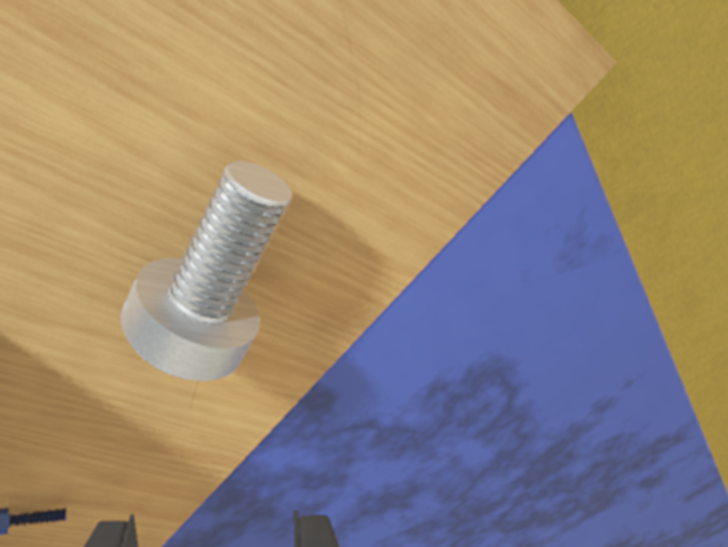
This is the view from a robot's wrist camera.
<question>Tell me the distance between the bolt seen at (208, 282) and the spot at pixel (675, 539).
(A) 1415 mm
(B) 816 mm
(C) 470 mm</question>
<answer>(C)</answer>
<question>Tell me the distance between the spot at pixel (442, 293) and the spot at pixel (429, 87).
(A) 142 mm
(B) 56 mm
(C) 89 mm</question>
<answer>(C)</answer>
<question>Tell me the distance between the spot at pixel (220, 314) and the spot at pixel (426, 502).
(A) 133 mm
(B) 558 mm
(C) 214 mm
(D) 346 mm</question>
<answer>(C)</answer>
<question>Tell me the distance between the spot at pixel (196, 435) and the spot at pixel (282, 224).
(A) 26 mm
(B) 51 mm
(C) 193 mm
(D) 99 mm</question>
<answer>(D)</answer>
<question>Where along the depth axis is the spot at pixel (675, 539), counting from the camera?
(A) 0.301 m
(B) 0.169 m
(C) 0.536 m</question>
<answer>(C)</answer>
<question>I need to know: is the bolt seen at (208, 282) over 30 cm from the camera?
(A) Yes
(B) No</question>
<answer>(B)</answer>
